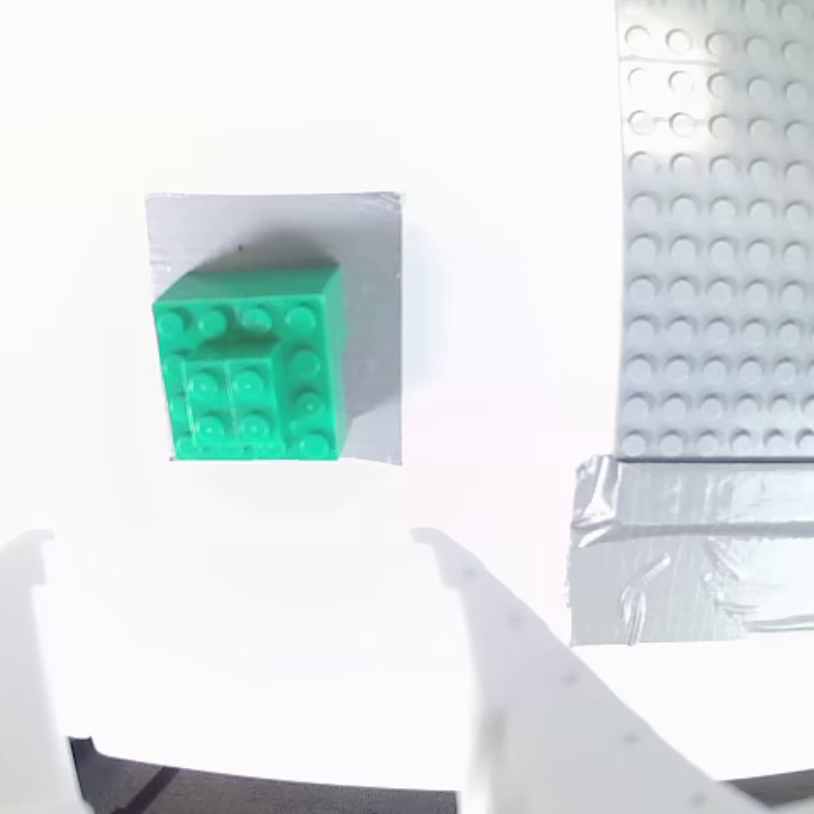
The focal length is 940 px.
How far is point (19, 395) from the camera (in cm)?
20.1
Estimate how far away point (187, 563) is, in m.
0.209
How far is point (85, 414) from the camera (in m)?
0.199
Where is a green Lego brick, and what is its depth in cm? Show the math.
Pixel: (250, 340)
Edge pixels: (248, 272), (254, 458)
Size in pixels = √((254 − 248)² + (458 − 272)²) = 186 px
True size ≈ 3.5 cm
Distance from the camera = focal length × true size / size in pixels = 940 × 3.5 / 186 = 17.7 cm
